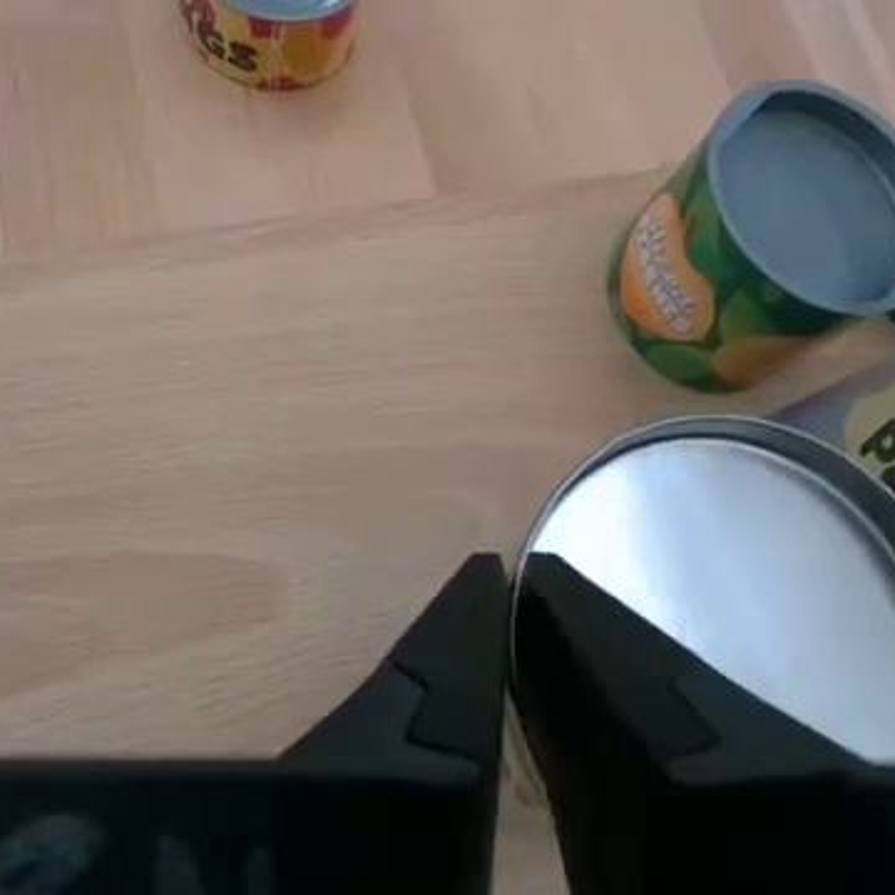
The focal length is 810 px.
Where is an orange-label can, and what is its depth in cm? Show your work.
Position in the image: (274, 41)
Edge pixels: (197, 44), (351, 44)
Size in pixels = 351 - 197 = 154 px
Physical size ≈ 5.2 cm
Depth = focal length * physical size / size in pixels = 810 * 5.2 / 154 = 27.4 cm
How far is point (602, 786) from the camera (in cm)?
7.2
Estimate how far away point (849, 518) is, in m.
0.134
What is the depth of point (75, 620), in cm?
17.9
